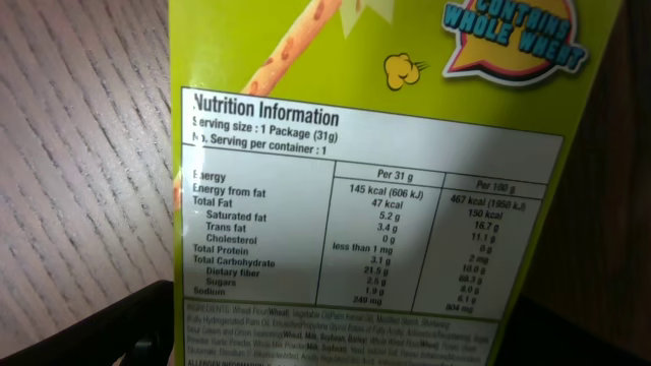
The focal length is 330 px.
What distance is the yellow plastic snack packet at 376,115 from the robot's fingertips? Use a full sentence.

The separation between the fingertips and the yellow plastic snack packet at 376,115 measures 5.8 cm.

